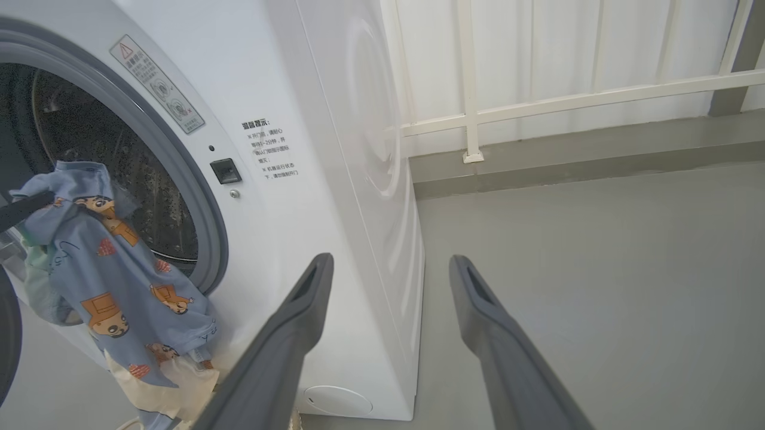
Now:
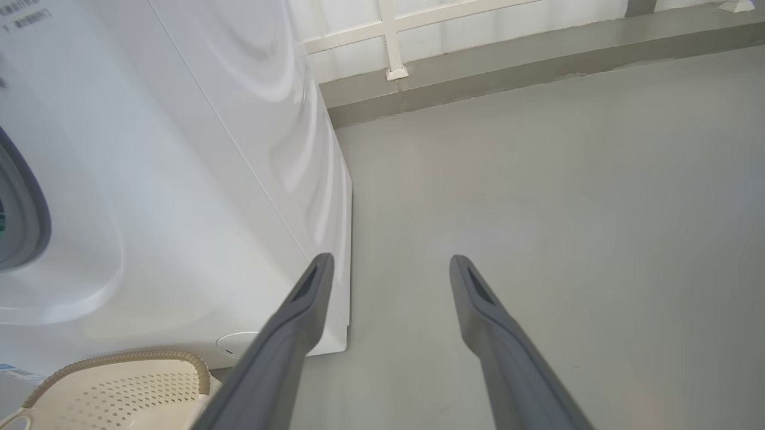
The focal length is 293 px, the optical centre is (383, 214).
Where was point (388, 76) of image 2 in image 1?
[465, 159]
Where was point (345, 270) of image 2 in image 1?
[416, 340]
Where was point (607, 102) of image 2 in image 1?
[689, 203]
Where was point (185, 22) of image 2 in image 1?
[356, 161]
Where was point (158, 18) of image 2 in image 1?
[347, 164]
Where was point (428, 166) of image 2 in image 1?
[500, 248]
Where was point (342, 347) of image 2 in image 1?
[409, 417]
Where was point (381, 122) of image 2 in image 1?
[454, 199]
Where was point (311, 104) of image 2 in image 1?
[406, 192]
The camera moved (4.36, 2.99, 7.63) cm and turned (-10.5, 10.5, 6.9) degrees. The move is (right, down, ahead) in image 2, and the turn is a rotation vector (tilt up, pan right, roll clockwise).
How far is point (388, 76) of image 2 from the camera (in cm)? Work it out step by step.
In image 1: (465, 159)
Lens distortion: small
With the camera's turn undone = (465, 159) rotated by (10.5, -10.5, -6.9) degrees = (402, 97)
Shift in y = 97 - 76 = 21 px
Pixels from centre = 97 - 214 = -117 px
Depth = (focal length × move down - pixels from centre × move ahead) / shift = (293 × 2.99 - (-117) × 7.63) / 21 = (876.07 - (-892.71)) / 21 = 1768.78 / 21 = 84.2 cm
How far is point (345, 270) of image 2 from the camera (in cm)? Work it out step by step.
In image 1: (416, 340)
Lens distortion: small
With the camera's turn undone = (416, 340) rotated by (10.5, -10.5, -6.9) degrees = (373, 278)
Shift in x = 373 - 345 = 28 px
Pixels from centre = 373 - 383 = -10 px
Depth = (focal length × move right - pixels from centre × move ahead) / shift = (293 × 4.36 - (-10) × 7.63) / 28 = (1277.48 - (-76.3)) / 28 = 1353.78 / 28 = 48.3 cm
